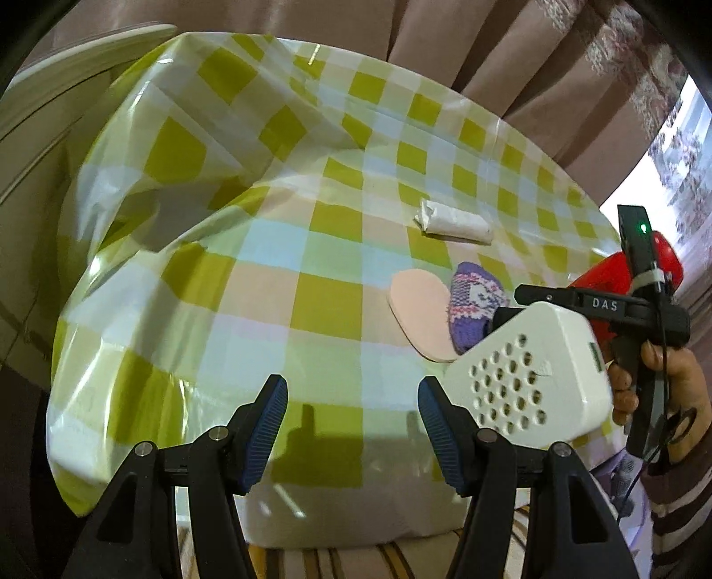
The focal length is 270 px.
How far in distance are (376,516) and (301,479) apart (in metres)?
0.06

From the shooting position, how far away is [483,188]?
1.483 feet

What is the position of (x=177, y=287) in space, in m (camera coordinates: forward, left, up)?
(0.171, 0.127, 0.013)

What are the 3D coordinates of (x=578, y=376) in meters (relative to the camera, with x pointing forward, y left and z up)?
(0.099, -0.114, -0.035)

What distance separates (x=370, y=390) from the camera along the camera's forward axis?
7.41 inches

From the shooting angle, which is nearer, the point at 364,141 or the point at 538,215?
the point at 364,141

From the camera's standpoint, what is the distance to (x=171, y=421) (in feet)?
0.42

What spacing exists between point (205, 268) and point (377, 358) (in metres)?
0.15

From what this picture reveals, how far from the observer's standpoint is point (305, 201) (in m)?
0.28

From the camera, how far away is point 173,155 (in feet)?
0.52

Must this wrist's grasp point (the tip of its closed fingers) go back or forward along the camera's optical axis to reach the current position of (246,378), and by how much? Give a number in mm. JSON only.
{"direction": "forward", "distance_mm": 35}

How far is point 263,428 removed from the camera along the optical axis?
0.276ft

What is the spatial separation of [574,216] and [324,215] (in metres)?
0.59

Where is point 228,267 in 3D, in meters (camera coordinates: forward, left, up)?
(0.207, 0.101, 0.032)

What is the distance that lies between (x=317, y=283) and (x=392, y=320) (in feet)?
0.23

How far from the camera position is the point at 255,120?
231 millimetres

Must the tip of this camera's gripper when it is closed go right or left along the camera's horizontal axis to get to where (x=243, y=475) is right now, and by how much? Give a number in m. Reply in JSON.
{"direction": "left", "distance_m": 0.030}

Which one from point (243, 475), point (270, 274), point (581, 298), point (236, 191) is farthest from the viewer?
point (236, 191)

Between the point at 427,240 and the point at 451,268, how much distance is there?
46 millimetres

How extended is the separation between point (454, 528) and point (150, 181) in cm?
34.1

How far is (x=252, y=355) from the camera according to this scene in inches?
6.90

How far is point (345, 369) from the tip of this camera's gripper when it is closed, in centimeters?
6.3

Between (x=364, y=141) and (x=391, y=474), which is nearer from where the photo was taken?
(x=391, y=474)

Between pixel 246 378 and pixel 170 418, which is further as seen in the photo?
pixel 246 378

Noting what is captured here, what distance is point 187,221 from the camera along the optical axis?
20.1 cm

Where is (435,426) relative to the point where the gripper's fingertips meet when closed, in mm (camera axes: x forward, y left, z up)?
(-42, -30, -8)

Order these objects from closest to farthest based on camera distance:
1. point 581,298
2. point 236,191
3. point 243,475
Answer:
1. point 243,475
2. point 581,298
3. point 236,191
